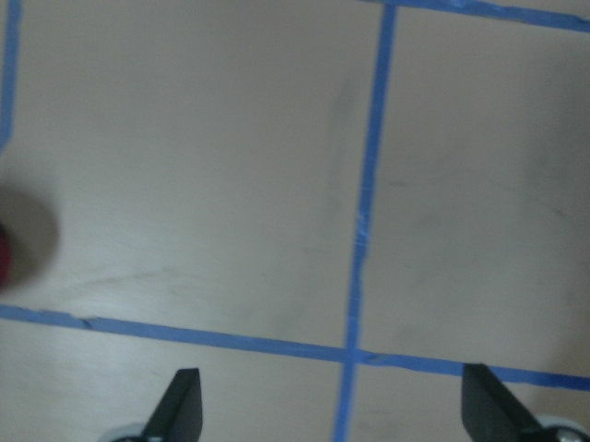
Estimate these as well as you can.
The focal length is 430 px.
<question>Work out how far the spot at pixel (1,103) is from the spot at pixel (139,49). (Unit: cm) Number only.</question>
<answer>9.9</answer>
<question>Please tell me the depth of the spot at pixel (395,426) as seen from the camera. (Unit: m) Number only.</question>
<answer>0.291</answer>
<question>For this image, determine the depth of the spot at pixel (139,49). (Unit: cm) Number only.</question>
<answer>27.8</answer>
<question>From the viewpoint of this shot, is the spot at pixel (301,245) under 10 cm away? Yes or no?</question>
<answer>no</answer>
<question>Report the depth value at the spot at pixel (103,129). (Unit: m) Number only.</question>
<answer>0.281</answer>
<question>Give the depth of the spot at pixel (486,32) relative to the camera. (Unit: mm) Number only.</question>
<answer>275</answer>
